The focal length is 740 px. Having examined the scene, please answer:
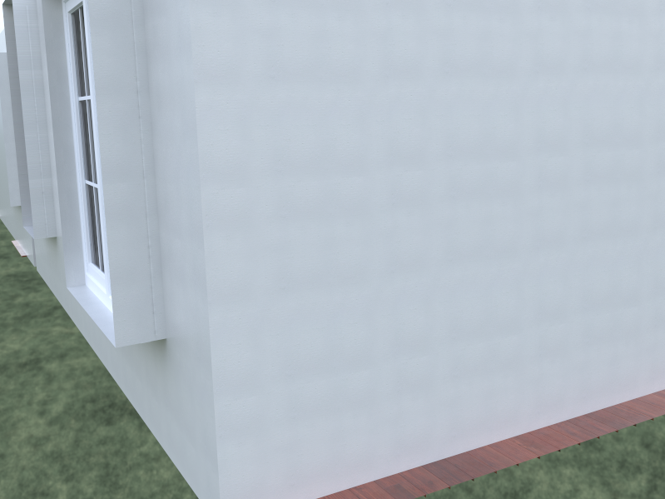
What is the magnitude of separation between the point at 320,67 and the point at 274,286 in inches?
39.1

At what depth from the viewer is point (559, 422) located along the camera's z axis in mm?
4313

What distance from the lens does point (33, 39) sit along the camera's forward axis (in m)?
6.64

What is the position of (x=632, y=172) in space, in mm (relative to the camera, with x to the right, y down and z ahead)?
(1738, -445, 4314)

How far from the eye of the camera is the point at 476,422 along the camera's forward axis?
13.2ft

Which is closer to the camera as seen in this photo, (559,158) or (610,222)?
(559,158)

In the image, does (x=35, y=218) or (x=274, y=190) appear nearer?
(x=274, y=190)

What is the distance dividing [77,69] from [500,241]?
290cm

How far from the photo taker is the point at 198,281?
3.24 meters

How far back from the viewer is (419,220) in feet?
11.9

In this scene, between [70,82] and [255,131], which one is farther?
[70,82]

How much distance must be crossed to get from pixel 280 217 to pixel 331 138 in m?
0.43

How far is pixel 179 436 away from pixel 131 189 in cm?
129

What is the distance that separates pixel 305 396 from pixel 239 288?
2.06 feet

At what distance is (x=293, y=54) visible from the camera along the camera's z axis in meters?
3.17

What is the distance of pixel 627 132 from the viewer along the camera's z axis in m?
4.24

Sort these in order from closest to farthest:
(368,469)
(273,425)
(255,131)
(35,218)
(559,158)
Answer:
(255,131)
(273,425)
(368,469)
(559,158)
(35,218)

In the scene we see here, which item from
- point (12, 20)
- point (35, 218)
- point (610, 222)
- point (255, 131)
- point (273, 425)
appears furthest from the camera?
point (12, 20)

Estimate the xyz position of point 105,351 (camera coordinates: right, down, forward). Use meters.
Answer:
(-1.67, 0.75, 5.42)

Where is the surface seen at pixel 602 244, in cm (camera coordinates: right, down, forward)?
(154, -3, 427)

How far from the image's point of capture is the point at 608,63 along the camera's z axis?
409 cm

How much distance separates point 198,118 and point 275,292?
0.85 metres

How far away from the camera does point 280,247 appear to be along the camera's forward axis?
3.28 m
